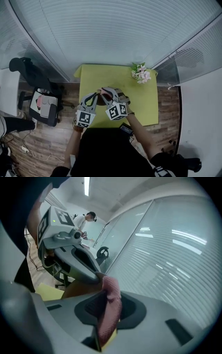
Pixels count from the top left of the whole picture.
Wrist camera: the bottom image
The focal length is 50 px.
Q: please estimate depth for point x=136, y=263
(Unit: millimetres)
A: 430 mm.
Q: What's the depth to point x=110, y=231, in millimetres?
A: 1341 mm.
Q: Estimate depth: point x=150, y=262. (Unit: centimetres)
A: 33 cm.
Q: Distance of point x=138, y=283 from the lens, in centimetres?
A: 35 cm.
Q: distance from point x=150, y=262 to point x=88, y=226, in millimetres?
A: 3564 mm.
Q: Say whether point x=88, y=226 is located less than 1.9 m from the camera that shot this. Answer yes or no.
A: No.
